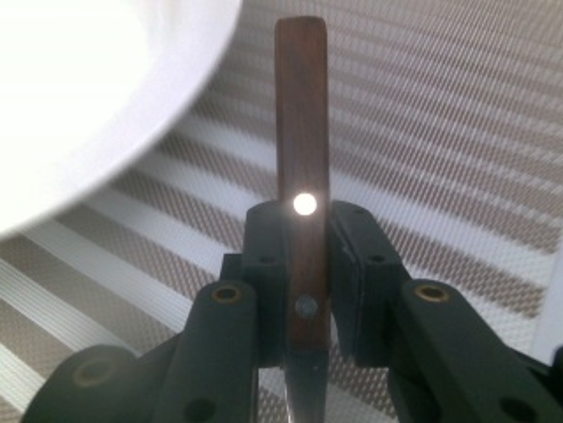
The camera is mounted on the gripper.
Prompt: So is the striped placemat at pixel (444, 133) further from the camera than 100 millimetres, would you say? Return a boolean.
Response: True

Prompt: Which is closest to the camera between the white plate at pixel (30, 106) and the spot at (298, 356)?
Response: The spot at (298, 356).

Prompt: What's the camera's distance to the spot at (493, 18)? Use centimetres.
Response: 17.2 centimetres.

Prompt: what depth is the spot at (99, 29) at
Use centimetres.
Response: 18.3 centimetres.

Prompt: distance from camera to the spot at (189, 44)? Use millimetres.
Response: 137 millimetres.

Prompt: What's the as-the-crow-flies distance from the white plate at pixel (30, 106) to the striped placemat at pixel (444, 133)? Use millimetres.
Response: 177 millimetres.

